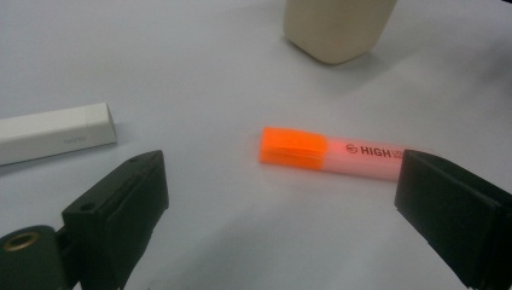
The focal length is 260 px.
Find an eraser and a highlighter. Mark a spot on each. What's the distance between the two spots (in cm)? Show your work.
Eraser: at (53, 134), depth ≈ 14.6 cm
Highlighter: at (338, 152), depth ≈ 16.3 cm
Gap across the image ≈ 16.5 cm
Depth gap = 16.3 - 14.6 = 1.7 cm
Straight-line distance = √(gap across the image² + depth gap²) = √(16.5² + 1.7²) = 16.6 cm
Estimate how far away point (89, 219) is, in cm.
5.4
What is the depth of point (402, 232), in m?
0.15
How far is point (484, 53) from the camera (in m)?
0.31
